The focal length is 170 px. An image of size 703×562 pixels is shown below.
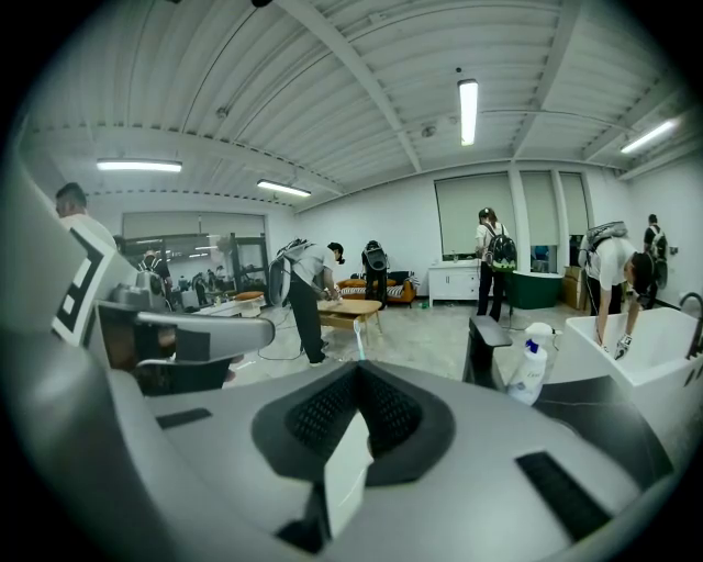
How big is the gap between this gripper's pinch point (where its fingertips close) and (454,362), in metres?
1.726

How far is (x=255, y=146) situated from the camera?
1.759 metres

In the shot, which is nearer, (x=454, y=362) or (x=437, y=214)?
(x=454, y=362)

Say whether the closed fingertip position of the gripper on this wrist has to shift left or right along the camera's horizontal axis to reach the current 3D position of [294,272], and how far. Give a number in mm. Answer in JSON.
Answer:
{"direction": "left", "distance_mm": 560}

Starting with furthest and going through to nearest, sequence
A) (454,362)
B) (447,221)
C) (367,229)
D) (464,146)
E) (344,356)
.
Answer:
(367,229)
(447,221)
(464,146)
(344,356)
(454,362)

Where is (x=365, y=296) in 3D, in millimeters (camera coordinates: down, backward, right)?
(338, -3189, 140)

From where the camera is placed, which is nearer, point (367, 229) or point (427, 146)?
point (427, 146)

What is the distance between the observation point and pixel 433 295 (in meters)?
2.903

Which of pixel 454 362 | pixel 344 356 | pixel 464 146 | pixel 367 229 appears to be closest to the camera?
pixel 454 362

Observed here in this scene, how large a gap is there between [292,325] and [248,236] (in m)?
2.758

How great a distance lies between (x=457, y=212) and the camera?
9.653 feet

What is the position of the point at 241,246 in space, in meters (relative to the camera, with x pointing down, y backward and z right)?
(-0.831, -3.614, -2.929)

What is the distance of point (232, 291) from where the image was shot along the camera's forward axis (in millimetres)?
3480

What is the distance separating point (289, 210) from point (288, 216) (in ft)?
0.723

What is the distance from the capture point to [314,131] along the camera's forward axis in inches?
69.01

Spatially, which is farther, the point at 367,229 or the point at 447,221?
the point at 367,229

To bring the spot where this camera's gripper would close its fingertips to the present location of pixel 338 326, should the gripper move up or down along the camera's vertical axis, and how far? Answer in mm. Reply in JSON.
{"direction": "down", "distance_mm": 468}

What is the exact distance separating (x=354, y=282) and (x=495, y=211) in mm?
3337

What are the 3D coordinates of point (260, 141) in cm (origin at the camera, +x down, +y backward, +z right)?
(-190.1, -168.4, -133.1)

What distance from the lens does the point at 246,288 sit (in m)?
3.774

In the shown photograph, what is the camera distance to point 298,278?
56.38 inches

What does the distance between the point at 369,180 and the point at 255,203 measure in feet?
9.644

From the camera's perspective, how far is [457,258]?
2.948 meters

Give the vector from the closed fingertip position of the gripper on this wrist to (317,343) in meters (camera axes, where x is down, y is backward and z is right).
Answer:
(0.560, -1.408, -0.379)

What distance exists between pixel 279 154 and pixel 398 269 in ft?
10.394

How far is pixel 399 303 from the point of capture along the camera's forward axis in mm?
3327

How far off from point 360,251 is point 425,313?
2.129 metres
